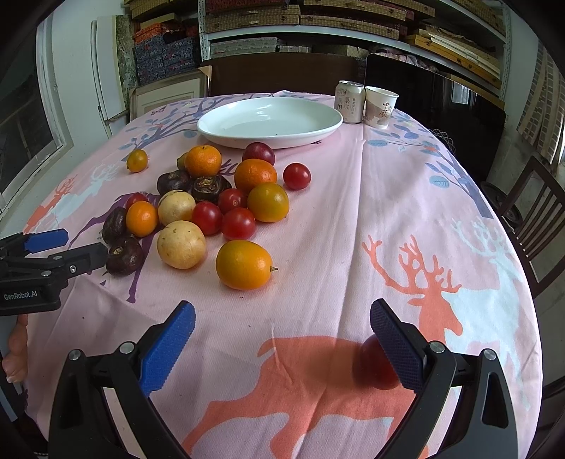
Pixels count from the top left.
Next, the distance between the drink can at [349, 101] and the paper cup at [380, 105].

65 mm.

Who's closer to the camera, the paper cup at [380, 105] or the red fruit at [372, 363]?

The red fruit.

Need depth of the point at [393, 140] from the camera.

339 mm.

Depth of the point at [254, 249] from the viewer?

149 mm.

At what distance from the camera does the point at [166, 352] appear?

74 mm.

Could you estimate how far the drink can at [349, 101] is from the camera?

360 mm.

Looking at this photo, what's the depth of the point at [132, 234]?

186 mm.

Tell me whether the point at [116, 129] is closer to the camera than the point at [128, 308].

No.

